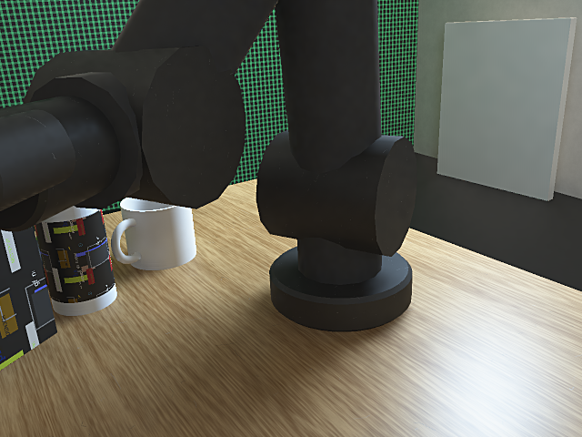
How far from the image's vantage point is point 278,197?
1.592 feet

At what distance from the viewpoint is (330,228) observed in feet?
1.54

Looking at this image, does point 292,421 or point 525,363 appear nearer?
point 292,421

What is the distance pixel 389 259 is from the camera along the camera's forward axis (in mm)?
551

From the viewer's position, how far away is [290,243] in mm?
688

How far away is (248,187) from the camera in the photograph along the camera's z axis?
92.9cm

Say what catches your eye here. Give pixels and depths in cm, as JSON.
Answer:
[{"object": "mug", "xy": [155, 235], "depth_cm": 61.3}, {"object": "bottle", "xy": [76, 261], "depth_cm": 51.7}]

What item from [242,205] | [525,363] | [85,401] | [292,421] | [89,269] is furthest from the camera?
[242,205]

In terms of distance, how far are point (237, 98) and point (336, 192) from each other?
0.399ft

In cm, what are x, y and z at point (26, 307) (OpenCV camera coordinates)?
(-23.9, 8.0, 47.0)

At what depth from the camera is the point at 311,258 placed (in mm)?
506

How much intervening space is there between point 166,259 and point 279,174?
8.56 inches

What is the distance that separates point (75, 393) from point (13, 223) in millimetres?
209

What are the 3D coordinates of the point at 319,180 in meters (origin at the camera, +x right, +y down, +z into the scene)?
(0.025, -0.033, 0.463)

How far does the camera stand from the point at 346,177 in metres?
0.45

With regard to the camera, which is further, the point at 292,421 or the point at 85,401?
the point at 85,401

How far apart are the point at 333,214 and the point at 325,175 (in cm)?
3.5

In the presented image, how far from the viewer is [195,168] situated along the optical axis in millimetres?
360
